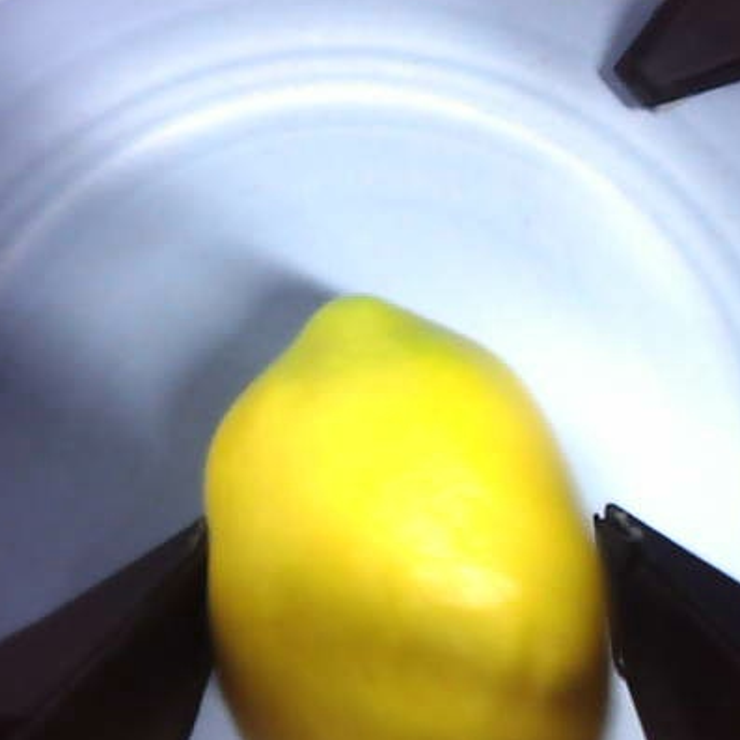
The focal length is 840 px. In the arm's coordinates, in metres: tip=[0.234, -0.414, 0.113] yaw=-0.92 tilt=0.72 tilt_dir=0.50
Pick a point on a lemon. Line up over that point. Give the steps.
Lemon: at (403, 560)
Going straight down, the gripper lands at: (416, 535)
Gap right in the picture: about -0.006 m
Gap up in the picture: about -0.008 m
Picture right, in the arm's axes = (cos(yaw), sin(yaw)) = (cos(-0.92), sin(-0.92)) = (0.606, -0.796)
Picture up, in the arm's axes = (-sin(yaw), cos(yaw)) = (0.796, 0.606)
Move = gap right * picture right + gap up * picture up = -0.006 * (0.606, -0.796) + (-0.008) * (0.796, 0.606) = (-0.010, 0.000) m
Goal = tip + move = (0.234, -0.414) + (-0.010, 0.000) = (0.224, -0.414) m
Length of the move = sqrt((-0.010)^2 + 0.000^2) = 0.010 m
Lined up to begin with (within 0.02 m)? 0.010 < 0.02, so yes
